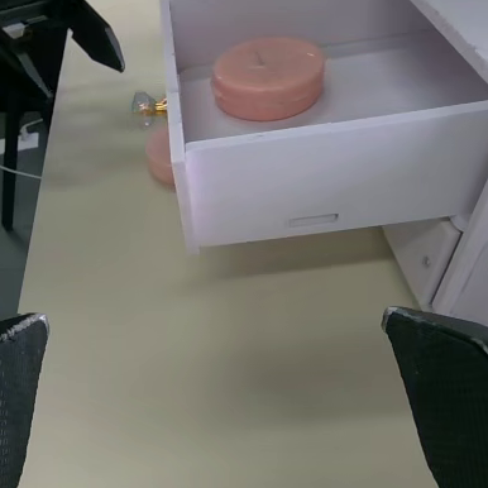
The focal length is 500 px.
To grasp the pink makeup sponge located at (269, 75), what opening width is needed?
About 5.3cm across.
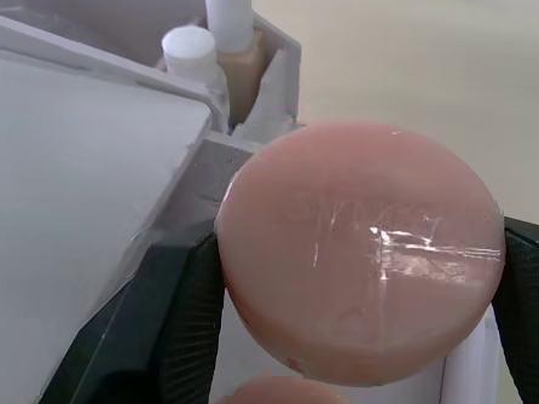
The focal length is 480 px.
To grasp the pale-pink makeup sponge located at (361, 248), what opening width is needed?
About 5.4cm across.
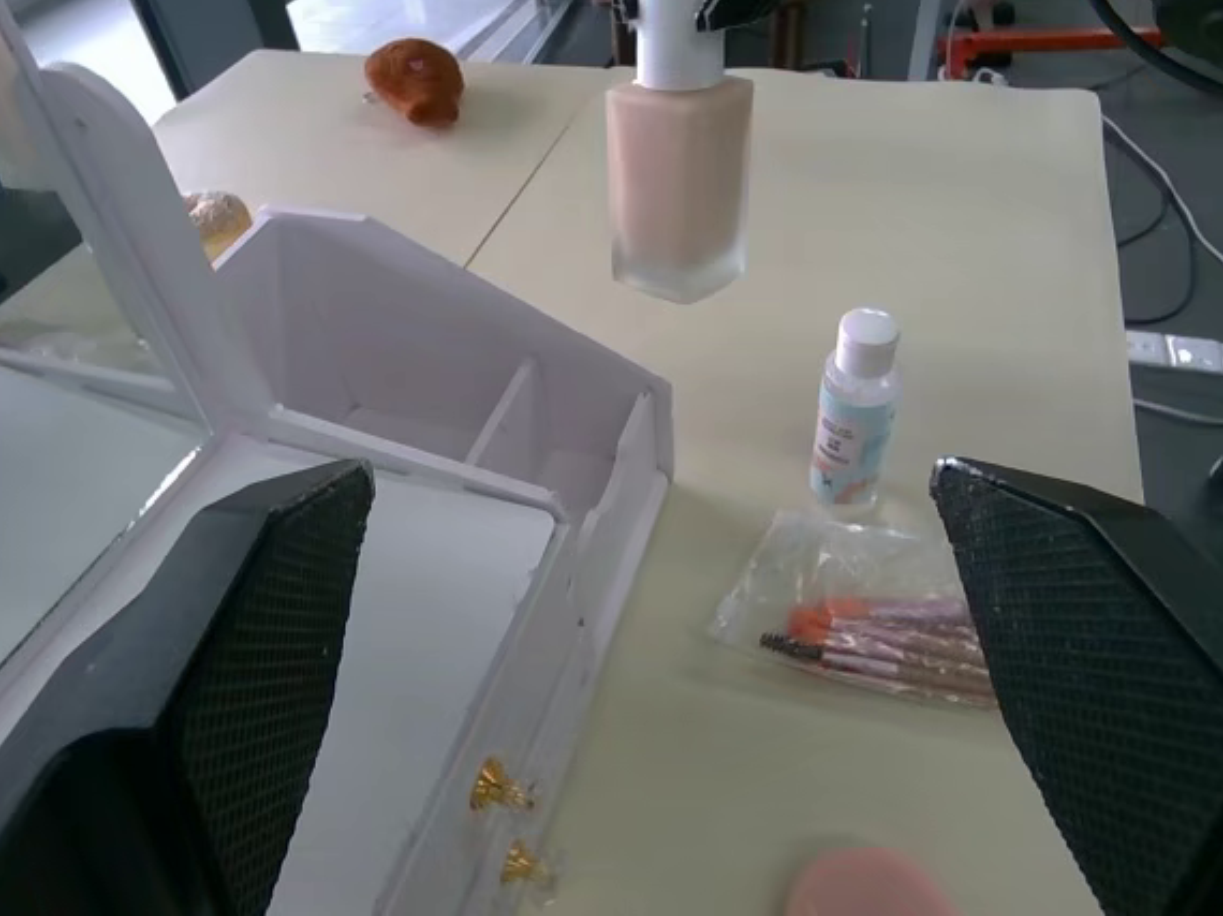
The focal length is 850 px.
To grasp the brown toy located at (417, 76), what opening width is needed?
About 8.4cm across.
